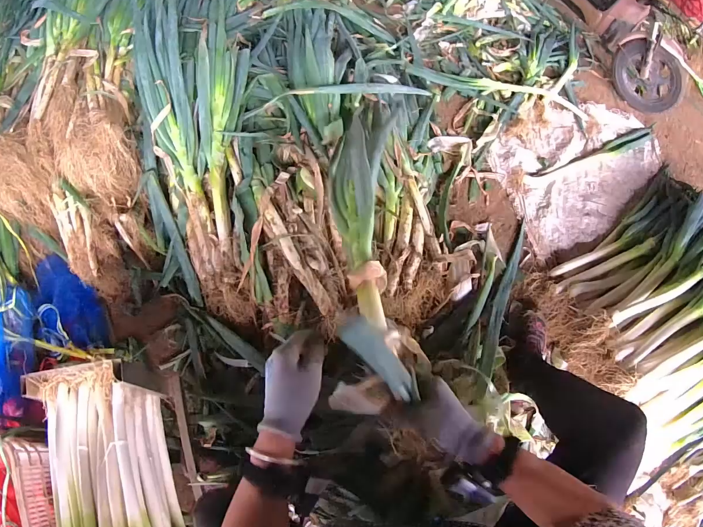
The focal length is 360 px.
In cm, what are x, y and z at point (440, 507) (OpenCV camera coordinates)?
(15.4, 44.6, 52.7)

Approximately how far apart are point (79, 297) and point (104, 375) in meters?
0.471

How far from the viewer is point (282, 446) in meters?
0.331

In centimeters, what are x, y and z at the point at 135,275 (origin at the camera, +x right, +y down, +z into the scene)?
(-56.2, 3.2, 80.7)

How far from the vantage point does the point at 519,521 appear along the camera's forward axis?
1.264 feet

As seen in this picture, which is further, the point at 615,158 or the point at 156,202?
the point at 615,158

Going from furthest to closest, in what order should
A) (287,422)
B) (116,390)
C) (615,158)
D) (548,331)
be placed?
(615,158) → (548,331) → (116,390) → (287,422)

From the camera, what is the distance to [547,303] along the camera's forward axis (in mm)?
796

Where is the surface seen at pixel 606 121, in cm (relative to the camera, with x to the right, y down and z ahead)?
(105.5, -59.9, 112.4)

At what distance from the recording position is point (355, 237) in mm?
517

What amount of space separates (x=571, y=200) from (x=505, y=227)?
30.2 centimetres

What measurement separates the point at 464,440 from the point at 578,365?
1.727ft

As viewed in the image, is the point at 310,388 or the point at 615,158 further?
the point at 615,158

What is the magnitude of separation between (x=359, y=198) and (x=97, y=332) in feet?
2.583

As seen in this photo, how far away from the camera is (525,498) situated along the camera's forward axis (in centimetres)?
29.9

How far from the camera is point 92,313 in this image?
2.549ft

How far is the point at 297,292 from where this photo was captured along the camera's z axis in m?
0.734

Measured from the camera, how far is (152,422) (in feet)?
1.797

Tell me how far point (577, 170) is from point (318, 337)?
1087 mm

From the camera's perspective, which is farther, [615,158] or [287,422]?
[615,158]

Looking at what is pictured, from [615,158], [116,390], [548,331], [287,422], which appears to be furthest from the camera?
[615,158]

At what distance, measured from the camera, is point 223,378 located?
0.745 metres

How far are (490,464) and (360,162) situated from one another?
1.664 feet
